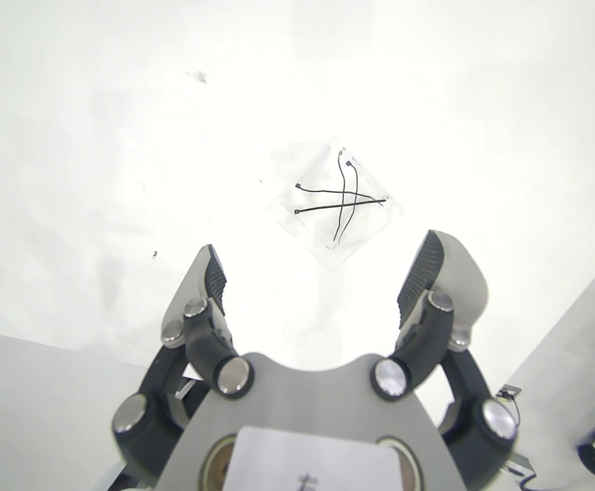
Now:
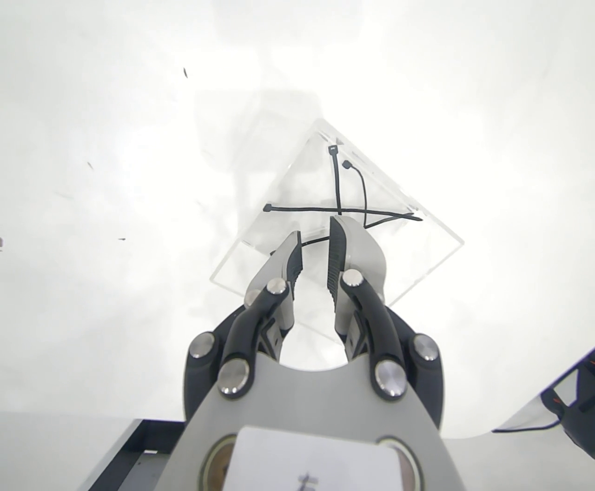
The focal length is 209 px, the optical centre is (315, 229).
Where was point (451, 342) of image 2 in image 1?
hidden
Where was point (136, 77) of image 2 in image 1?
[239, 182]
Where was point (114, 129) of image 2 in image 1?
[224, 203]
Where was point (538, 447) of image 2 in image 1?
out of view
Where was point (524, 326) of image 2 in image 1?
hidden
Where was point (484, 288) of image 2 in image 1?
hidden
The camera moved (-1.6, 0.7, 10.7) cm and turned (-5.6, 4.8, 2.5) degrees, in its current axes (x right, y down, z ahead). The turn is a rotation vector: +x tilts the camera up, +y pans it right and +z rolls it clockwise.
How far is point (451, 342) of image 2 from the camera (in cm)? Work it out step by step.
Same point in image 1: hidden, so can't triangulate
Depth by eye ≈ 20.2 cm
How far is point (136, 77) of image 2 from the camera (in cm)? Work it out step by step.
Same point in image 1: (239, 182)
Lens distortion: small
With the camera's turn undone = (239, 182) rotated by (5.6, -4.8, -2.5) degrees = (213, 162)
Shift in y = 162 − 77 = 85 px
Pixels from centre = 162 − 229 = -67 px
Depth = (focal length × move down − pixels from centre × move ahead) / shift = (209 × 0.7 − (-67) × 10.7) / 85 = (146.3 − (-716.9)) / 85 = 863.2 / 85 = 10.2 cm
